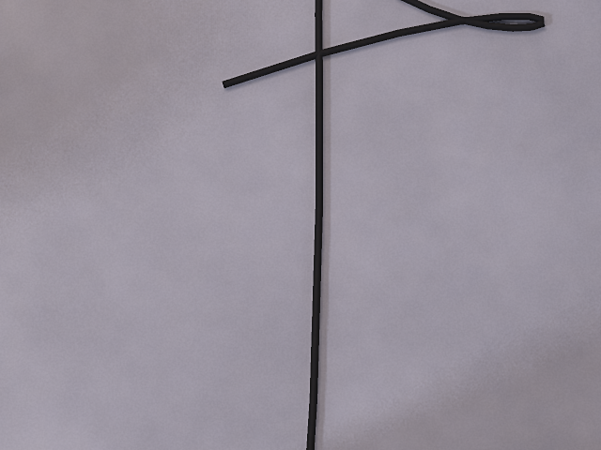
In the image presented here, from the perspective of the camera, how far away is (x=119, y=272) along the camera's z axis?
0.574 meters

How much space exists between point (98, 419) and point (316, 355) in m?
0.087

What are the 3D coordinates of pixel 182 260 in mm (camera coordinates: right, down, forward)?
(-46, 14, 576)

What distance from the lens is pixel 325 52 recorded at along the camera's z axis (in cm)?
59.8

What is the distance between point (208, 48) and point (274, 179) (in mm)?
62

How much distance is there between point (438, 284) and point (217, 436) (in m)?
0.105

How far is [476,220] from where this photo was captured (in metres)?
0.585

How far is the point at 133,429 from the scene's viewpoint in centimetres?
55.8

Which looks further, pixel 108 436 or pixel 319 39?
pixel 319 39

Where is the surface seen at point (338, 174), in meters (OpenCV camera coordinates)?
(0.015, -0.020, 0.588)

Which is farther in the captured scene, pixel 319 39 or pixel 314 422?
pixel 319 39

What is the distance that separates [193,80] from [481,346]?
0.516 ft

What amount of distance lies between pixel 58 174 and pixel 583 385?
0.728 feet

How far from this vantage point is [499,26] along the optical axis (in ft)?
1.982

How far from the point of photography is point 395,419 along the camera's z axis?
56.3 centimetres

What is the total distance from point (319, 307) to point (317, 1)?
12.8 centimetres

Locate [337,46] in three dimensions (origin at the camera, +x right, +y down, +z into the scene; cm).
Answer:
(1.5, -7.3, 59.9)

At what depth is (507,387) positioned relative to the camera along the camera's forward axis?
1.865 feet

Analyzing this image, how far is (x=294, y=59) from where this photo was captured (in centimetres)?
59.7

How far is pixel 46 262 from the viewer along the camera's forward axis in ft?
1.883

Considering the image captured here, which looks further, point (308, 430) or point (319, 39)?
point (319, 39)
